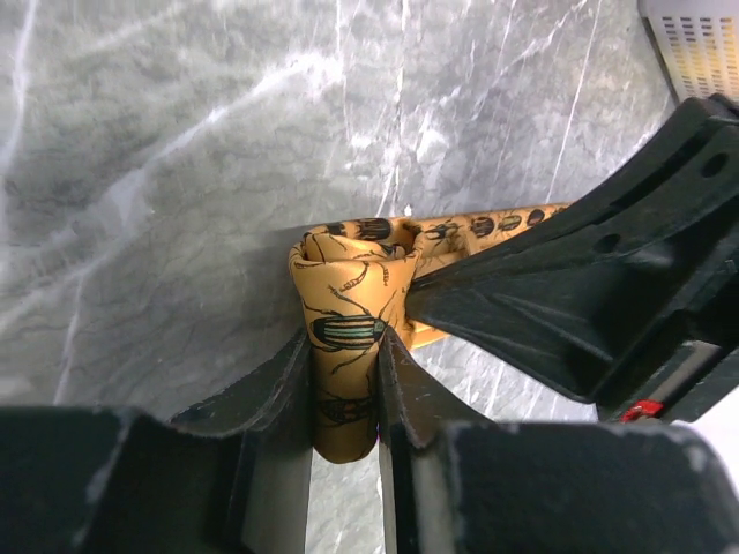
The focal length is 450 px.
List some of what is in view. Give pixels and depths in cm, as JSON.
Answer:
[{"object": "necktie", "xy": [346, 335], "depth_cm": 12.1}]

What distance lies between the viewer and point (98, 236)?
0.396ft

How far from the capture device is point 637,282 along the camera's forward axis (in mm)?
143

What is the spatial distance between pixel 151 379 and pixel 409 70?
15.8 centimetres

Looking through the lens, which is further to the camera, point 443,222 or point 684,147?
point 443,222

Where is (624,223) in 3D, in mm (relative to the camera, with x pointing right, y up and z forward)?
(78, 17, 136)

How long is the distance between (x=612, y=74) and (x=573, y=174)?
0.098 meters

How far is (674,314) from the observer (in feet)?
0.444

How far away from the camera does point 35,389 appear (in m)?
0.116

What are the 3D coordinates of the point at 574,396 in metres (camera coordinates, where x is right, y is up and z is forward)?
(0.076, -0.043, 0.166)

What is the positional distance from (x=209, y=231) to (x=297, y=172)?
3.9cm

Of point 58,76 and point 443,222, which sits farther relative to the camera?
point 443,222

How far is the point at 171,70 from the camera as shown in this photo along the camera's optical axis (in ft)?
0.414

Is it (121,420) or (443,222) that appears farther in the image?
(443,222)

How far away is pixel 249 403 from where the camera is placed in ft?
0.268

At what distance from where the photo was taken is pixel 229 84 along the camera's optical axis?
0.456 ft

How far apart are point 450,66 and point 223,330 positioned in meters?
0.160

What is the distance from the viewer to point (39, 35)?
0.343ft
